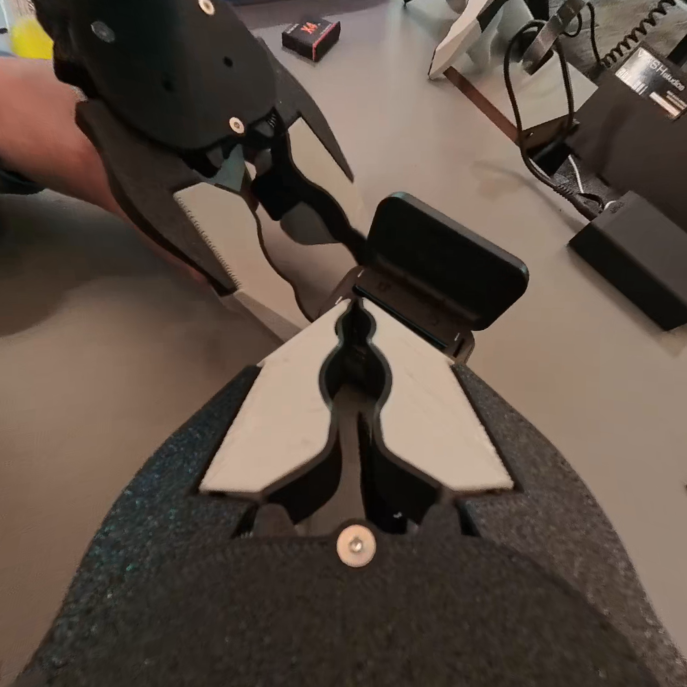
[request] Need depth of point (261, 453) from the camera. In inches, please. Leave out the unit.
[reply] 2.8
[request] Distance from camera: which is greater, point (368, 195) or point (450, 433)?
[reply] point (368, 195)
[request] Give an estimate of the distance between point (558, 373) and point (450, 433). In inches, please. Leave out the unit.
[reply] 7.4
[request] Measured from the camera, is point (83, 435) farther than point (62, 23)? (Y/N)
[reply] Y
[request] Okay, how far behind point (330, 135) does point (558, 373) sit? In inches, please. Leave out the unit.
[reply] 2.0
